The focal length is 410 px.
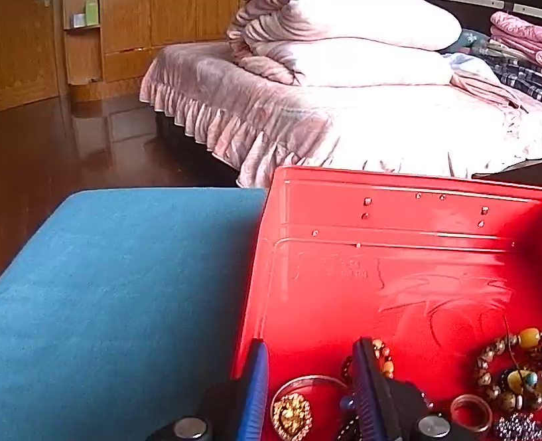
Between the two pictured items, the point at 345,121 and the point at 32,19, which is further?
the point at 32,19

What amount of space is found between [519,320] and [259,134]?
0.930m

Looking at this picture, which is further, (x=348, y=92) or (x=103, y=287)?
(x=348, y=92)

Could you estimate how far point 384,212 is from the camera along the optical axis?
32.0 cm

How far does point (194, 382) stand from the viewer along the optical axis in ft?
0.712

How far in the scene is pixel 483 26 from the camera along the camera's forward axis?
2334 mm

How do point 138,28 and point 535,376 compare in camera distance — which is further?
point 138,28

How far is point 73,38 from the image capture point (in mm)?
2901

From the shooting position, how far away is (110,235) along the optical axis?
348 mm

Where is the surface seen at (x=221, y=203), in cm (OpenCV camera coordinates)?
(-4.8, -1.7, 39.6)

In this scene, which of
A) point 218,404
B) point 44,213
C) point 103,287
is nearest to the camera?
point 218,404

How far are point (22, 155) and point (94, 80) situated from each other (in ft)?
4.123

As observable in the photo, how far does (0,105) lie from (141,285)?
12.526 ft

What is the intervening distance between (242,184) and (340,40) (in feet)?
1.630

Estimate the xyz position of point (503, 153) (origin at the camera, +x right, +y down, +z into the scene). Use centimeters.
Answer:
(77.0, -23.8, 119.6)

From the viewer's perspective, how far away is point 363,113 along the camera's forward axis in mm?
942

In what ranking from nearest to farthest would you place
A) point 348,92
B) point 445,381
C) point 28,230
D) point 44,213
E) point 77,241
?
point 445,381, point 77,241, point 348,92, point 28,230, point 44,213

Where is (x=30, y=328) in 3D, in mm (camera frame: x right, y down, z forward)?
(-173, 73, 247)

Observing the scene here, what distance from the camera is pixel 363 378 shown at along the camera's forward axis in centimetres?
9.7

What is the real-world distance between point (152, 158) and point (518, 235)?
1.970 metres

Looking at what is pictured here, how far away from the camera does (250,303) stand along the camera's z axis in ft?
0.586

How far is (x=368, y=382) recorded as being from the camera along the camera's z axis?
0.307 feet

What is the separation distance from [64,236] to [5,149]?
247.3cm
